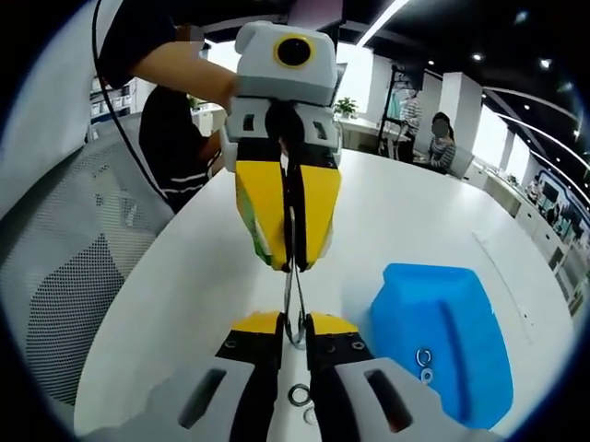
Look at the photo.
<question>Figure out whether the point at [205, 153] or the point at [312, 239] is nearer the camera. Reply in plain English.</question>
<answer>The point at [312, 239], by the look of it.</answer>
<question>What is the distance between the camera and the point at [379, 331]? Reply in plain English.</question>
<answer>The point at [379, 331] sits about 13.3 centimeters away.</answer>
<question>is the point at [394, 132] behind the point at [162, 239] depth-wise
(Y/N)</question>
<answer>Y</answer>
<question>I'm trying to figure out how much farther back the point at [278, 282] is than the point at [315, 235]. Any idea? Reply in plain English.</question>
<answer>11.1 centimeters, approximately.</answer>
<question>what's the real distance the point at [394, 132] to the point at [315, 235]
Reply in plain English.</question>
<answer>It's about 223.0 centimeters.</answer>
